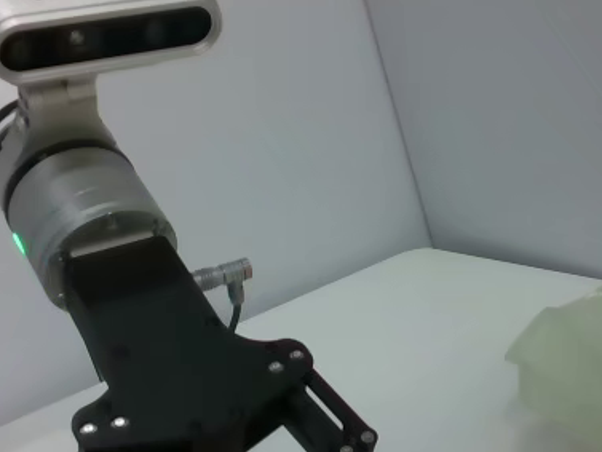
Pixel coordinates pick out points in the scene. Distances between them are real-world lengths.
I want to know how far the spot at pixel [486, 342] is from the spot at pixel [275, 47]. 375 millimetres
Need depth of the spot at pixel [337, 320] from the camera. 851 millimetres
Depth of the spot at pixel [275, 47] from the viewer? 925 millimetres
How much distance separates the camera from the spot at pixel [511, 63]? 759 millimetres
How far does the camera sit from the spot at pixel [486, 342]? 698 millimetres
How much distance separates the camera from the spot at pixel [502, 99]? 790 millimetres
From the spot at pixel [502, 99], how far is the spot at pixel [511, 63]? 40 millimetres
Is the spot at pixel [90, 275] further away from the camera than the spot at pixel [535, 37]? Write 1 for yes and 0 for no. 0
